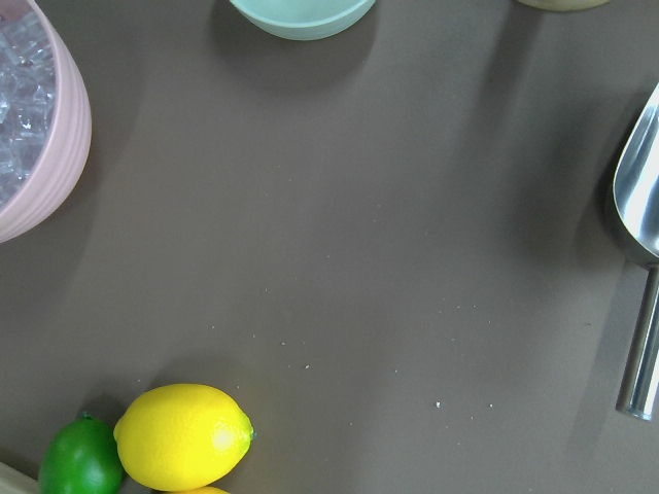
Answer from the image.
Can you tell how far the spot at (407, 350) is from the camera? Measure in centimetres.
35.0 cm from the camera.
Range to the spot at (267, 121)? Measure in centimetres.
That's 37.8 cm.
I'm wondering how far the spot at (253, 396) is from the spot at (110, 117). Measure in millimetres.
Best guess: 253 mm.
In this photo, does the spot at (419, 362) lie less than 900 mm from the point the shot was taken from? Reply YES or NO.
YES
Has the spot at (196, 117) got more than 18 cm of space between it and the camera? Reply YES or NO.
YES
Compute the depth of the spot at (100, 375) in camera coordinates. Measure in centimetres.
Estimated at 37.0 cm.
